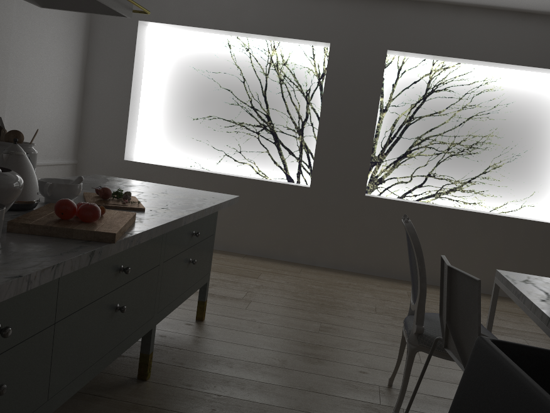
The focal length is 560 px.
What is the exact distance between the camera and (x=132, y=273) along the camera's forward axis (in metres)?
2.02

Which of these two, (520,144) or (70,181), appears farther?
(520,144)

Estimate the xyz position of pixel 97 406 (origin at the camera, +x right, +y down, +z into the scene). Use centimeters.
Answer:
(-66, 75, 211)

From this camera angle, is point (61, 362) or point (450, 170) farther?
point (450, 170)

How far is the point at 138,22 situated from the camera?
5031mm

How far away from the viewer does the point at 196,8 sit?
16.2 feet

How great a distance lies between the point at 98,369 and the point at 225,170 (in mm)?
3705

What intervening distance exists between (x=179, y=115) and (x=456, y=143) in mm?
2655

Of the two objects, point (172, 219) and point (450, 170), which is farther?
point (450, 170)

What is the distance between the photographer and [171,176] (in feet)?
16.8

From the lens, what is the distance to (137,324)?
2.15 metres

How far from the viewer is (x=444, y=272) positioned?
6.60 ft

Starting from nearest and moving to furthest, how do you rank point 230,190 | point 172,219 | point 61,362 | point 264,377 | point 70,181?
point 61,362 < point 172,219 < point 70,181 < point 264,377 < point 230,190

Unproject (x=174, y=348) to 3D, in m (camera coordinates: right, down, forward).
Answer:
(-0.49, 0.69, 2.74)

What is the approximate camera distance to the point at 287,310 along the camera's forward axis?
3566 mm

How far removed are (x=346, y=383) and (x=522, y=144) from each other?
338 cm

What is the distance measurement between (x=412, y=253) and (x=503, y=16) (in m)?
3.15

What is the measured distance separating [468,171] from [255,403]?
11.7 feet

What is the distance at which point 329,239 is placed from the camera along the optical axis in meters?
4.95

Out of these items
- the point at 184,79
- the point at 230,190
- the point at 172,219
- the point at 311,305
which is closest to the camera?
the point at 172,219

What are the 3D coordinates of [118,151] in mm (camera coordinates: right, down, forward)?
(-1444, -504, 5181)

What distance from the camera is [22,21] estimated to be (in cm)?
415

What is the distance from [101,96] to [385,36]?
260 centimetres
